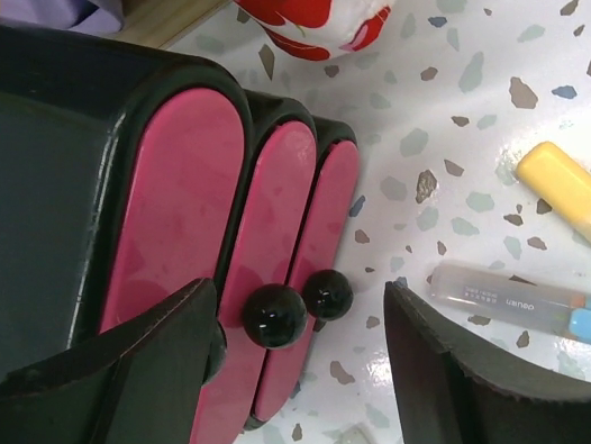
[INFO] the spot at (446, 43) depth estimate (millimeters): 256
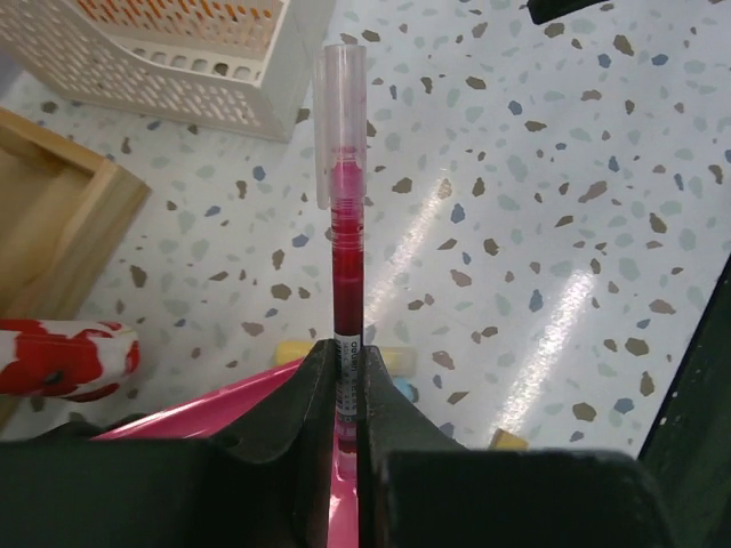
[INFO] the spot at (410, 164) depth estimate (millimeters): 419
